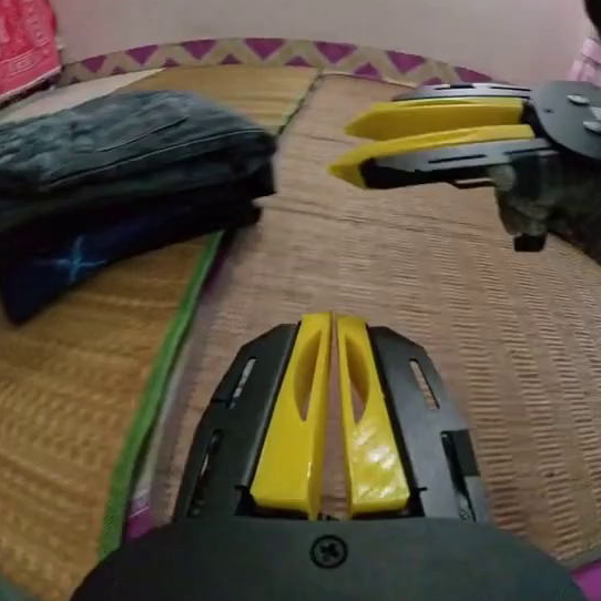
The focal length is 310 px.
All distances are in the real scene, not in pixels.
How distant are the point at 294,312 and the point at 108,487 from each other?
0.214 metres

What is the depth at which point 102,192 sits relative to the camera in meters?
0.294

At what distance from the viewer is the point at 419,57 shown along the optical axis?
4.532ft

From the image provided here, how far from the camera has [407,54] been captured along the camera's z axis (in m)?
1.386

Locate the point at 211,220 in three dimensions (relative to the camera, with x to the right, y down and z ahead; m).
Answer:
(-0.107, -0.095, 0.362)

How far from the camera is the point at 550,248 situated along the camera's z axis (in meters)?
0.426

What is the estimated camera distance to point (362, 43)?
54.20 inches

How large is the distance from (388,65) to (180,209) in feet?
5.773

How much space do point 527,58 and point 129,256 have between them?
225.4cm

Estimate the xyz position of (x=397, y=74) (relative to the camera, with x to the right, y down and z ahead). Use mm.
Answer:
(514, -1304, 1473)

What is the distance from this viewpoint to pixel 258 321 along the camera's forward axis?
0.286m

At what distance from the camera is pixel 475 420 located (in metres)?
0.230

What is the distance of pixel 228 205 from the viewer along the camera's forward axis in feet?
1.209

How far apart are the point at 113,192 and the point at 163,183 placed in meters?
0.057

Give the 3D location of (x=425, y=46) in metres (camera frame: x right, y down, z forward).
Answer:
(0.647, -1.447, 1.329)

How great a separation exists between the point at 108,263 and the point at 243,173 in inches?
7.44

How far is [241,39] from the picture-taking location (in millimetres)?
1400
